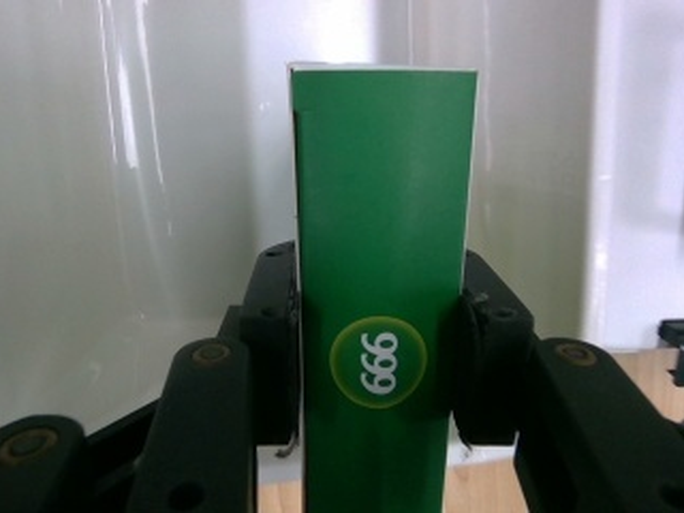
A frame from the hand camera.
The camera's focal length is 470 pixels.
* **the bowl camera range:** not in the image
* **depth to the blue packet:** not visible
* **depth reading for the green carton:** 8.2 cm
